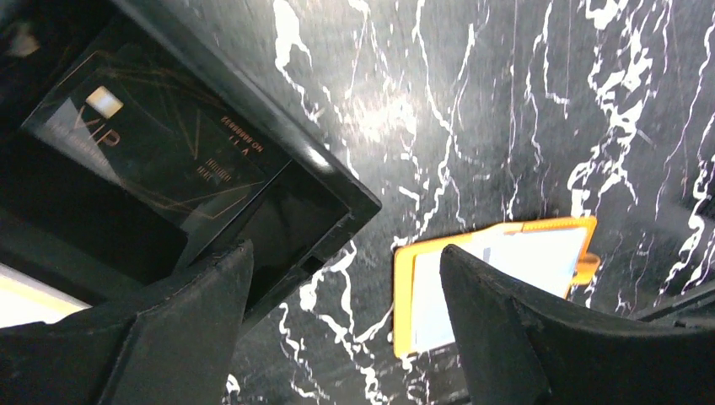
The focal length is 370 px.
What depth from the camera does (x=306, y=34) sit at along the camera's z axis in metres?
0.173

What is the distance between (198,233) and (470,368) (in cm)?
15.2

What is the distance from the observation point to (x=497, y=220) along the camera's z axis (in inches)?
10.50

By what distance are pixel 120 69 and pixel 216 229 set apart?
88 mm

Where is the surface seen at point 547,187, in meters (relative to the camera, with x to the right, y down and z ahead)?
(0.145, -0.013, 0.266)

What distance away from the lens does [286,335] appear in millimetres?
256

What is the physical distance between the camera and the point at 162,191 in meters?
0.184

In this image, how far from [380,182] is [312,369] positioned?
159mm

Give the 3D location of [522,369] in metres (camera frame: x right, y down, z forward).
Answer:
(0.038, 0.036, 0.080)

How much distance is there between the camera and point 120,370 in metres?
0.065

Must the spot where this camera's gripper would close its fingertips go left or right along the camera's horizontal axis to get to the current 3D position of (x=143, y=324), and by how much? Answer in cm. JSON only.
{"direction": "left", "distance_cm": 3.9}

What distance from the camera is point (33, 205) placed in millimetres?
146

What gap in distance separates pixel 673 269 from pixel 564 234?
217 millimetres

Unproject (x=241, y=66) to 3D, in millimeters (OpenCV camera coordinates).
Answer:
(-51, -66, 171)

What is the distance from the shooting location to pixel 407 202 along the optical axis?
0.769 feet

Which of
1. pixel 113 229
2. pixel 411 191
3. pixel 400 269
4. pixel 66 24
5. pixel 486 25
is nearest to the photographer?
pixel 66 24

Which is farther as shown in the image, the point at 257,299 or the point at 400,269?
the point at 400,269

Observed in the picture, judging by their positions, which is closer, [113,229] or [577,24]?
[113,229]

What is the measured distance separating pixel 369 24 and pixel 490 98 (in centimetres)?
8.7

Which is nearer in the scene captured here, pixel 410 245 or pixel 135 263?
pixel 135 263

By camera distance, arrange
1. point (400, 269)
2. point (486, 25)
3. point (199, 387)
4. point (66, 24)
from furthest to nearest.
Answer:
1. point (400, 269)
2. point (486, 25)
3. point (66, 24)
4. point (199, 387)

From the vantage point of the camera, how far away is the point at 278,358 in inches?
10.38

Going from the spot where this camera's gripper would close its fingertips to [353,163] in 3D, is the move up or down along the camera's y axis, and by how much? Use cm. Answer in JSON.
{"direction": "up", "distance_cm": 4.2}

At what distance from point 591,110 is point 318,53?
192 mm

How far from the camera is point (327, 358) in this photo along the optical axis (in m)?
0.279

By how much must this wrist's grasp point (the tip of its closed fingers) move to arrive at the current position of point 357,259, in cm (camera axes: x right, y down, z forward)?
(0.7, 1.8, 9.4)

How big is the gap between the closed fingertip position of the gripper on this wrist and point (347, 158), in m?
0.074
